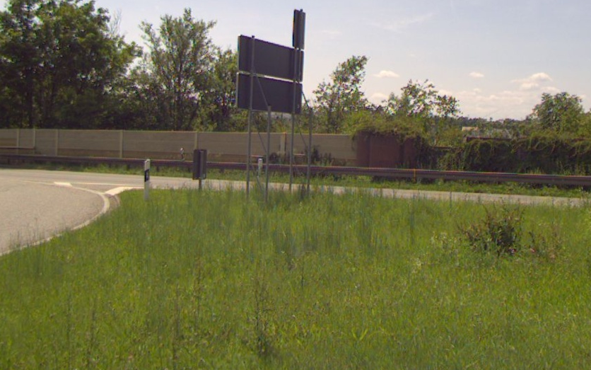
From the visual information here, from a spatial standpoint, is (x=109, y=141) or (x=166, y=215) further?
(x=109, y=141)

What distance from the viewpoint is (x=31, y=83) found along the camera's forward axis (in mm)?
49122

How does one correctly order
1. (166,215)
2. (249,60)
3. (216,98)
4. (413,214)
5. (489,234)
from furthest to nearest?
(216,98)
(249,60)
(413,214)
(166,215)
(489,234)

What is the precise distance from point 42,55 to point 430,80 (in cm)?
2421

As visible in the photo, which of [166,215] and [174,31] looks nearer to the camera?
[166,215]

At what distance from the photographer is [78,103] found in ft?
134

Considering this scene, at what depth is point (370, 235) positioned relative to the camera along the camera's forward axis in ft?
30.2

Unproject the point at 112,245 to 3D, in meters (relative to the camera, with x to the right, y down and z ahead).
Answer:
(-2.30, 0.72, 8.73)

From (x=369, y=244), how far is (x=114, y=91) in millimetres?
36191

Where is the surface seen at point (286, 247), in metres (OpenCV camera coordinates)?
(-0.11, 0.71, 8.44)

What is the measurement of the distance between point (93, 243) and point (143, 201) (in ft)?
14.0

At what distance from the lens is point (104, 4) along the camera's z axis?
42912mm

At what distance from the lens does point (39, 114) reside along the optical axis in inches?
1712

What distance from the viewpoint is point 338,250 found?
338 inches

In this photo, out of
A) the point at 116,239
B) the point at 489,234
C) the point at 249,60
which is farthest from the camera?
the point at 249,60

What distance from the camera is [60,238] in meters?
9.41

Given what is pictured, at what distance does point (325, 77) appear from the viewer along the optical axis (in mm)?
36960

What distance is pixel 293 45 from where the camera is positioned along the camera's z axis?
17160mm

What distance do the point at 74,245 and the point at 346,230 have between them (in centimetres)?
393

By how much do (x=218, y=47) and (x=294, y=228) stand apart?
4077cm

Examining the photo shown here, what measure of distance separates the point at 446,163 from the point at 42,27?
26.0 m

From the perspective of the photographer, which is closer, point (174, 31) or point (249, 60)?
point (249, 60)

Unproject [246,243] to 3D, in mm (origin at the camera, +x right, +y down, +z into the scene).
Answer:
(-611, 694, 8677)
